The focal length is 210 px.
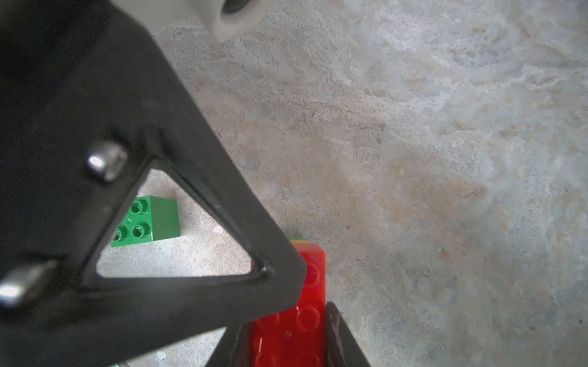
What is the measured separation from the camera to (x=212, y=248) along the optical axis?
0.612ft

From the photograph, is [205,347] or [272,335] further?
[205,347]

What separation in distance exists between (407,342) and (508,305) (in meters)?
0.10

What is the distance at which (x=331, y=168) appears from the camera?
0.20 m

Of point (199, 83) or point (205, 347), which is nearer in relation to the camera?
point (205, 347)

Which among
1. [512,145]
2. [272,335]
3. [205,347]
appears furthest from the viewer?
[512,145]

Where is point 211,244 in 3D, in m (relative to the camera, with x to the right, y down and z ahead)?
(-0.067, 0.043, 0.187)

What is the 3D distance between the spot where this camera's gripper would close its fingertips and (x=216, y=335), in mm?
121

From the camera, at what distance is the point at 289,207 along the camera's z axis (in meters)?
0.19

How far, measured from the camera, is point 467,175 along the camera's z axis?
19.6 centimetres

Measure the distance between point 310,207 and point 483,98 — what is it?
0.655 feet

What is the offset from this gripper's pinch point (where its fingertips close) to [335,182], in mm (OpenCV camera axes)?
(45, -60, 99)

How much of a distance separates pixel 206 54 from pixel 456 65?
0.25 meters

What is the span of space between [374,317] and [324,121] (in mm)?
173

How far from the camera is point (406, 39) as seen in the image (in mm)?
212

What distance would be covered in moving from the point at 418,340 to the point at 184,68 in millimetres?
323

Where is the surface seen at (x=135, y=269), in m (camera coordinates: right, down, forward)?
(-0.135, 0.064, 0.185)

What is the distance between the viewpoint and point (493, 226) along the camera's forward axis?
0.624ft

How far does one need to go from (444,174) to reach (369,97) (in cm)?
9.9

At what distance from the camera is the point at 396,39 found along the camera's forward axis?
212 millimetres

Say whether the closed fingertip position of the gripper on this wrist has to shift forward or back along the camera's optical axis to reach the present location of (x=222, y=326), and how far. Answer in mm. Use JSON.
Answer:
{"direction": "back", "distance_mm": 36}

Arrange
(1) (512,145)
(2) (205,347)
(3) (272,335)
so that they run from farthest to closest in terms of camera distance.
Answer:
(1) (512,145) > (2) (205,347) > (3) (272,335)

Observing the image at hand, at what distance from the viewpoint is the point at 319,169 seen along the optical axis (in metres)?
0.20

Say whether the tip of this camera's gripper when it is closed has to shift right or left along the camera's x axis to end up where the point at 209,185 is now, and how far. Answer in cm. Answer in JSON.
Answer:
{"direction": "left", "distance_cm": 2.1}

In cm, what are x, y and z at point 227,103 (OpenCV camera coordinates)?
(-5.8, -8.2, 20.3)

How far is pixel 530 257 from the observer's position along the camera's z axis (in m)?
0.19
